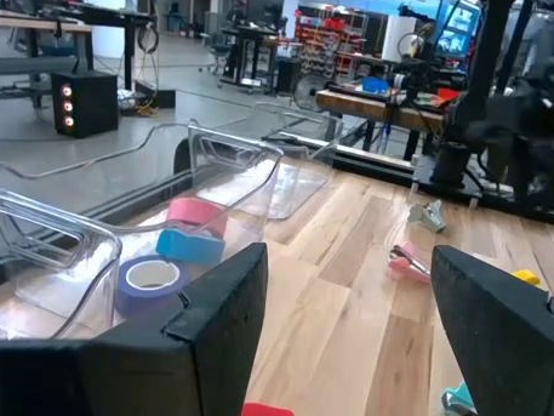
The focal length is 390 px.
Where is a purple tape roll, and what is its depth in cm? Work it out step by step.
Location: (153, 277)
Opposite edges: (116, 295), (182, 263)
Apparent size = √((182 - 116)² + (295 - 263)²) = 73 px
Real size ≈ 5.9 cm
Depth = focal length · real size / apparent size = 390 · 5.9 / 73 = 31.5 cm
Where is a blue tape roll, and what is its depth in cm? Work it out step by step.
Location: (186, 246)
Opposite edges: (158, 242), (222, 251)
Apparent size = √((222 - 158)² + (251 - 242)²) = 65 px
Real size ≈ 6.0 cm
Depth = focal length · real size / apparent size = 390 · 6.0 / 65 = 36.0 cm
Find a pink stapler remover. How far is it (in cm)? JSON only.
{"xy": [406, 268], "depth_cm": 46.1}
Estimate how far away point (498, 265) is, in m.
0.522
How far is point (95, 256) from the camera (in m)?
0.353
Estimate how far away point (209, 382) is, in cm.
6.4
